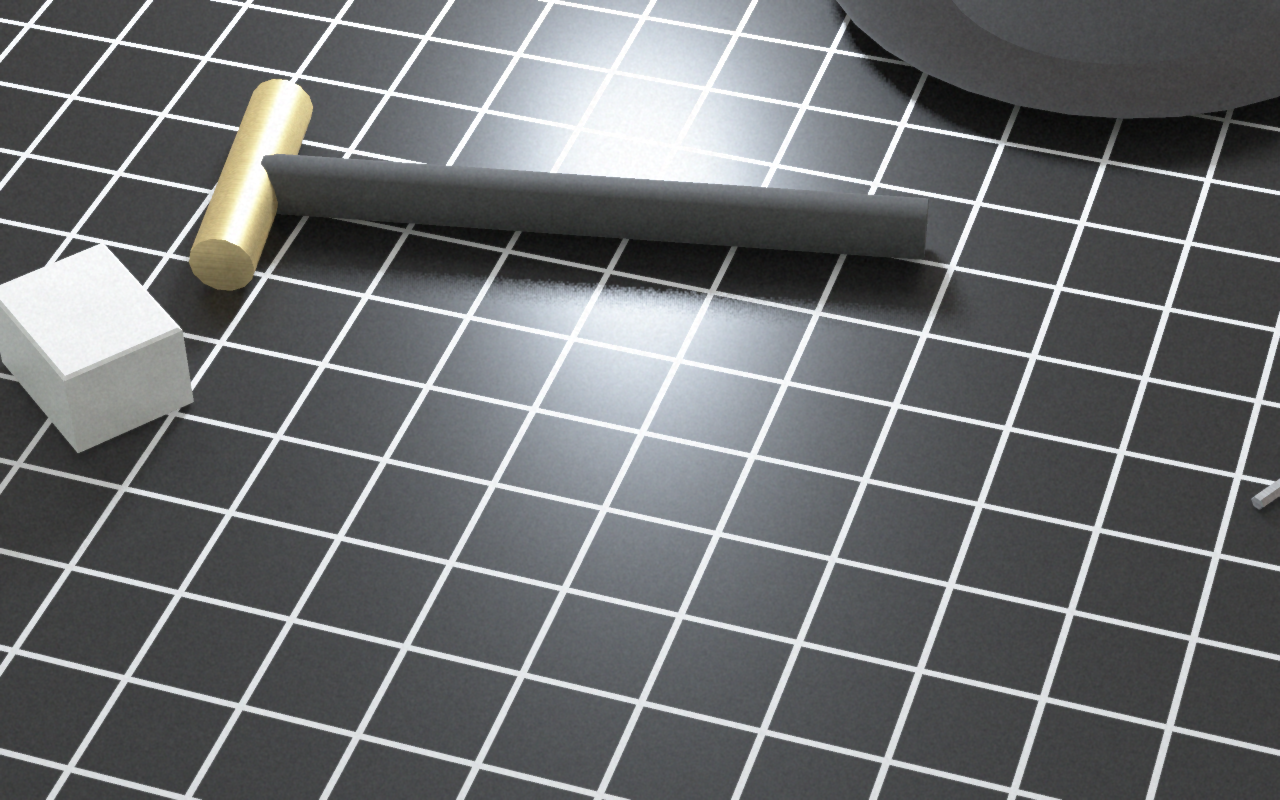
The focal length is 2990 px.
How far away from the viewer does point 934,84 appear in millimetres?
1311

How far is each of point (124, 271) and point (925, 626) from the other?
0.343 meters

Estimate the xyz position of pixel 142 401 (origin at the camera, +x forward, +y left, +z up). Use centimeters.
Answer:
(114.4, 19.1, -0.1)

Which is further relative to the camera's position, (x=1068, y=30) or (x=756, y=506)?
(x=1068, y=30)

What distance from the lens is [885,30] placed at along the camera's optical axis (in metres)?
1.317

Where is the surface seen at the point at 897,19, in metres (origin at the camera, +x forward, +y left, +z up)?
(1.326, -0.114, 0.169)

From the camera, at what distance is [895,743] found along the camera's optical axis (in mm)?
1024

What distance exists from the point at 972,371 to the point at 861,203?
0.291ft

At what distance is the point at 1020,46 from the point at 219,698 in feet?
1.626

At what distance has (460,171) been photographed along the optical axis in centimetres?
122.8

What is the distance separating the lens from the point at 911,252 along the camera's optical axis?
3.962ft

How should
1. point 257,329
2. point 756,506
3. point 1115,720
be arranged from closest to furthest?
point 1115,720
point 756,506
point 257,329

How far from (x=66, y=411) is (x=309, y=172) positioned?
0.163 m

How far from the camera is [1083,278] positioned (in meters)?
1.209

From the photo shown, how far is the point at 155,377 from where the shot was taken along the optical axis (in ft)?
3.745

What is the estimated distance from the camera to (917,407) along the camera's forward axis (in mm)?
1153

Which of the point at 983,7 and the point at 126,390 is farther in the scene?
the point at 983,7

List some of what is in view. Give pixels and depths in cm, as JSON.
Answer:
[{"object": "hammer", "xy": [515, 201], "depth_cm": 122.0}]
